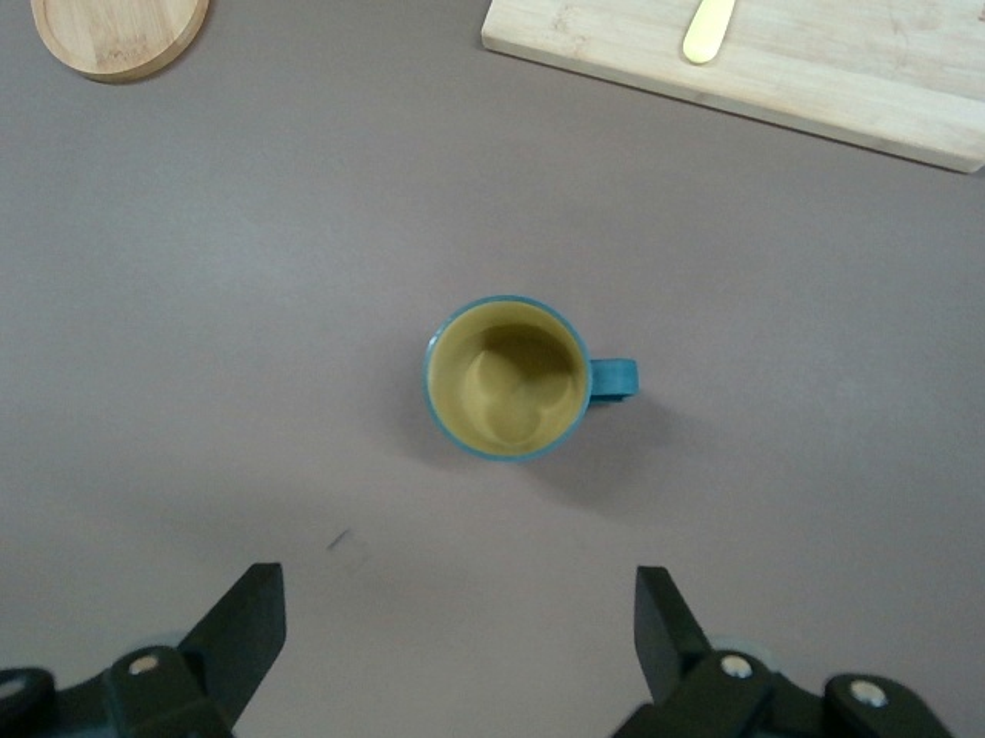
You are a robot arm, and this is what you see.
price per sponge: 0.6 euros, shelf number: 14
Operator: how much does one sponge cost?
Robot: 0.6 euros
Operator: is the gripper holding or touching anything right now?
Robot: no, nothing
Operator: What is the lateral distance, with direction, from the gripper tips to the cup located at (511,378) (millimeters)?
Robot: 18 millimetres to the right
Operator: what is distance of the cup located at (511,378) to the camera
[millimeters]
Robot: Roughly 330 millimetres
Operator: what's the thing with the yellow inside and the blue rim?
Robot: it's a mug with a blue handle.
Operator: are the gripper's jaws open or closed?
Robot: open
